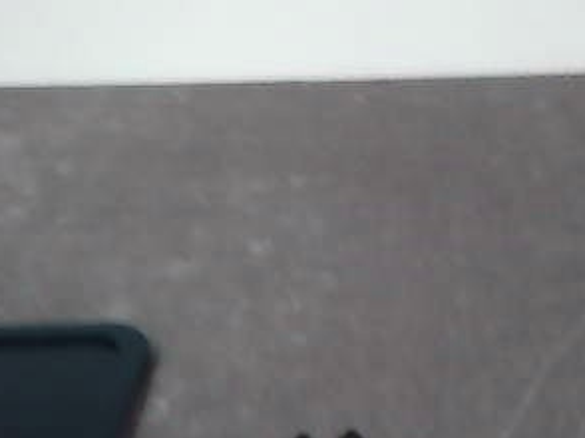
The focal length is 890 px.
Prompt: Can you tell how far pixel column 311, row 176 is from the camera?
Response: Close to 22 inches.

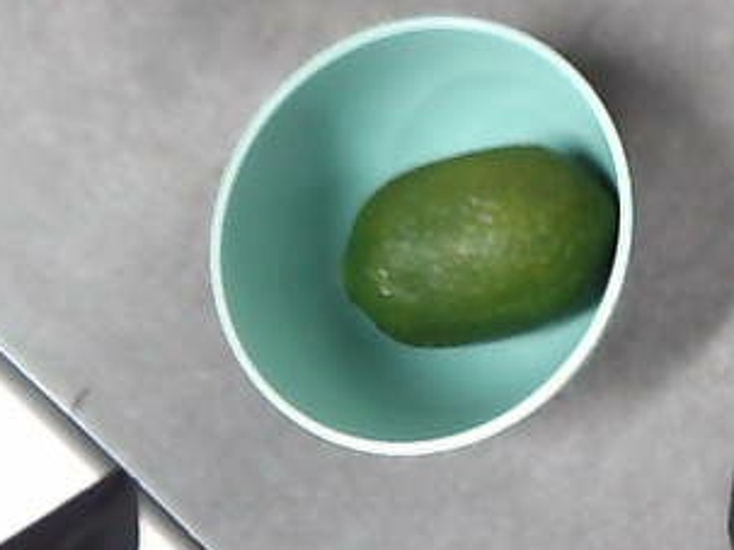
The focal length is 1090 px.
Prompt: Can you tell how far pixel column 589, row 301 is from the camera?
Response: Close to 12 inches.

